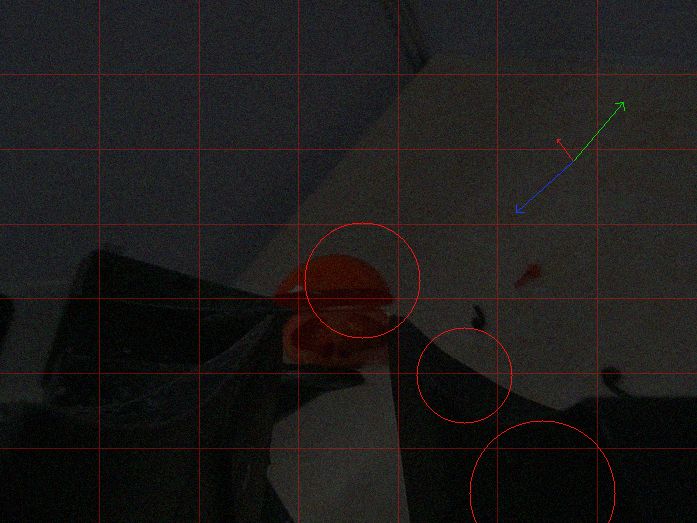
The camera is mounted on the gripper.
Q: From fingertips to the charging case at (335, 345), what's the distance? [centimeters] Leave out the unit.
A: 1.3
